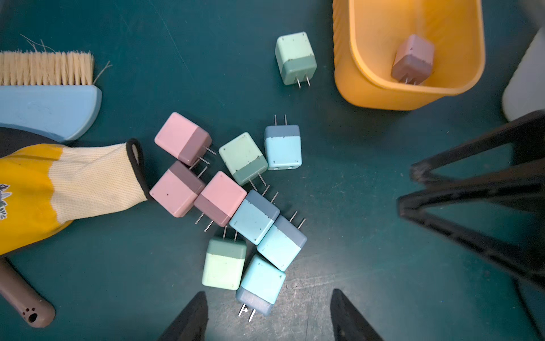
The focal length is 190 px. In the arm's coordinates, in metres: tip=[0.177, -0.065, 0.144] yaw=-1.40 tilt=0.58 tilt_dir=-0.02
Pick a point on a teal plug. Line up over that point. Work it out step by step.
Teal plug: pixel (261, 283)
Spot straight below the gripper: (256, 241)
Error right in the image: about 0.005 m
Error up in the image: about -0.041 m
Image right, in the arm's axes = (cos(yaw), sin(yaw)) = (cos(-1.40), sin(-1.40)) = (0.170, -0.985)
Image up, in the arm's axes = (-sin(yaw), cos(yaw)) = (0.985, 0.170)
Move = error right * image right + error up * image up = 0.005 * (0.170, -0.985) + (-0.041) * (0.985, 0.170) = (-0.040, -0.012) m
Target = tip + move = (0.177, -0.065) + (-0.040, -0.012) = (0.137, -0.077) m
Length of the move = sqrt((-0.040)^2 + (-0.012)^2) = 0.042 m
Lined up before moving (within 0.02 m)? 0.042 >= 0.02, so no
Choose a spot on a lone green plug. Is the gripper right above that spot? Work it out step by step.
Lone green plug: pixel (294, 57)
Spot straight below the gripper: (256, 241)
Error right in the image: about 0.045 m
Error up in the image: about 0.200 m
Image right, in the arm's axes = (cos(yaw), sin(yaw)) = (cos(-1.40), sin(-1.40)) = (0.170, -0.985)
Image up, in the arm's axes = (-sin(yaw), cos(yaw)) = (0.985, 0.170)
Move = error right * image right + error up * image up = 0.045 * (0.170, -0.985) + 0.200 * (0.985, 0.170) = (0.205, -0.010) m
Target = tip + move = (0.177, -0.065) + (0.205, -0.010) = (0.382, -0.075) m
Length of the move = sqrt(0.205^2 + (-0.010)^2) = 0.205 m
Lined up (within 0.02 m)? 0.205 >= 0.02, so no
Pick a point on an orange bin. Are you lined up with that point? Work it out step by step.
Orange bin: pixel (353, 89)
Spot straight below the gripper: (256, 241)
Error right in the image: about 0.114 m
Error up in the image: about 0.164 m
Image right, in the arm's axes = (cos(yaw), sin(yaw)) = (cos(-1.40), sin(-1.40)) = (0.170, -0.985)
Image up, in the arm's axes = (-sin(yaw), cos(yaw)) = (0.985, 0.170)
Move = error right * image right + error up * image up = 0.114 * (0.170, -0.985) + 0.164 * (0.985, 0.170) = (0.181, -0.084) m
Target = tip + move = (0.177, -0.065) + (0.181, -0.084) = (0.358, -0.149) m
Length of the move = sqrt(0.181^2 + (-0.084)^2) = 0.200 m
Lined up (within 0.02 m)? 0.200 >= 0.02, so no
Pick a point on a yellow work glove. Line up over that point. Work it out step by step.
Yellow work glove: pixel (44, 189)
Spot straight below the gripper: (256, 241)
Error right in the image: about -0.198 m
Error up in the image: about 0.051 m
Image right, in the arm's axes = (cos(yaw), sin(yaw)) = (cos(-1.40), sin(-1.40)) = (0.170, -0.985)
Image up, in the arm's axes = (-sin(yaw), cos(yaw)) = (0.985, 0.170)
Move = error right * image right + error up * image up = -0.198 * (0.170, -0.985) + 0.051 * (0.985, 0.170) = (0.017, 0.204) m
Target = tip + move = (0.177, -0.065) + (0.017, 0.204) = (0.194, 0.139) m
Length of the move = sqrt(0.017^2 + 0.204^2) = 0.205 m
Lined up before moving (within 0.02 m)? 0.205 >= 0.02, so no
